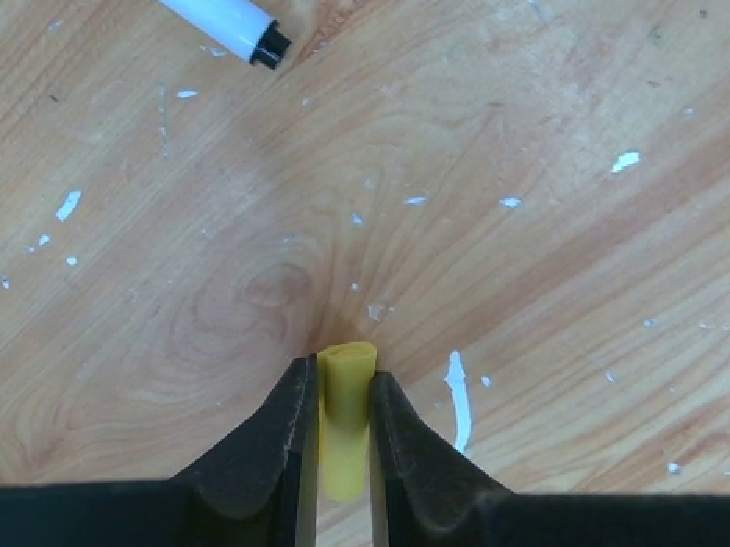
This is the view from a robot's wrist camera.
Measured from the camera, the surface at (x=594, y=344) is 5.9 inches away.
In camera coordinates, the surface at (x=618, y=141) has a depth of 5.3 inches.
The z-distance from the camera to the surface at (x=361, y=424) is 5.7 inches.
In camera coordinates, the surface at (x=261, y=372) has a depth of 6.0 inches.
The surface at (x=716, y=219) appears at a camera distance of 5.5 inches.
